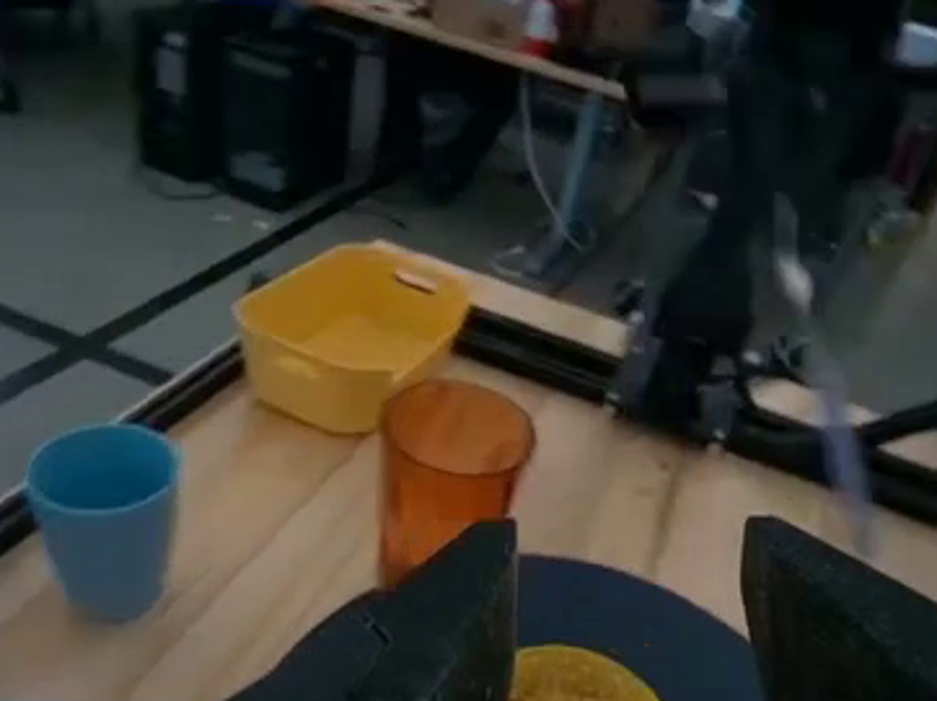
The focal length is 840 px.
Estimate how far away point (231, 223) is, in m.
2.94
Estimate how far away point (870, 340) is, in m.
3.32
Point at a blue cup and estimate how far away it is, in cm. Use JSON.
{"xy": [99, 472], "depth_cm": 49.8}
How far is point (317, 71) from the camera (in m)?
3.01
